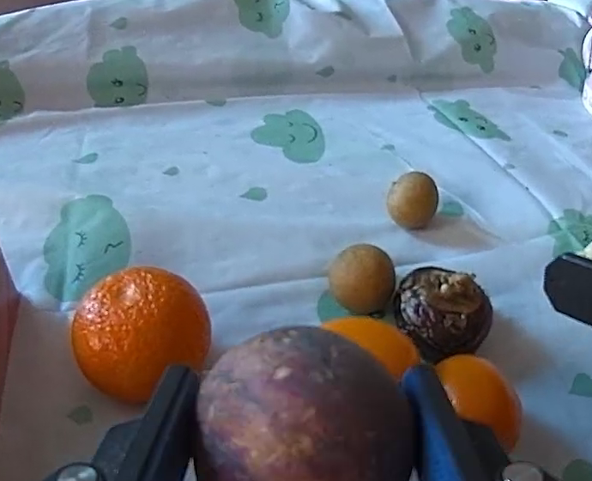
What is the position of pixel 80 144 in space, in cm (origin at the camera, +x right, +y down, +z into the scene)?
(-13.1, -5.8, 29.7)

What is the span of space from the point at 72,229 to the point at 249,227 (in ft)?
0.275

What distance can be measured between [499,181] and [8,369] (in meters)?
0.260

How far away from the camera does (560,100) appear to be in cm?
40.0

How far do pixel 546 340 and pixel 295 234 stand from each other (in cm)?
11.9

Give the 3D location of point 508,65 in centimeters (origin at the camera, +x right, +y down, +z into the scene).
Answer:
(18.1, -15.0, 40.6)

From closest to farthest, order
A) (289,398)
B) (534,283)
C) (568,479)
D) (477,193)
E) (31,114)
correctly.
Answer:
(289,398) < (568,479) < (534,283) < (477,193) < (31,114)

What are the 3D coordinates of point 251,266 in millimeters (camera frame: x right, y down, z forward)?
(-18, 11, 219)

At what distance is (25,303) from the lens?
0.644ft

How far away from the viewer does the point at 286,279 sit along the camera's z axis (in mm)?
215

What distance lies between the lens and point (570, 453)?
152 mm

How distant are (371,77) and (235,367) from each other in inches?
12.57

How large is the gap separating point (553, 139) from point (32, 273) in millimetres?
334

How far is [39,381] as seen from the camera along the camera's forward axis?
16.7cm

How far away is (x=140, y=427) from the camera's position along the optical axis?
0.302 ft

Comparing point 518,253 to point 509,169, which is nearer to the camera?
point 518,253

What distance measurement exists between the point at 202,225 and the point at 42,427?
0.384 feet

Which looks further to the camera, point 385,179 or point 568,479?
point 385,179

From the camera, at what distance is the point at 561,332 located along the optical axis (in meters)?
0.195

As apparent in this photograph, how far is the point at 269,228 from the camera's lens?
0.239m

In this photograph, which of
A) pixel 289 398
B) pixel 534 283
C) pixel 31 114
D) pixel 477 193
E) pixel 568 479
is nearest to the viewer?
pixel 289 398

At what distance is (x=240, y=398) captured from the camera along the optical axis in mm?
95

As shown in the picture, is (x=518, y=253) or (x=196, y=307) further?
(x=518, y=253)
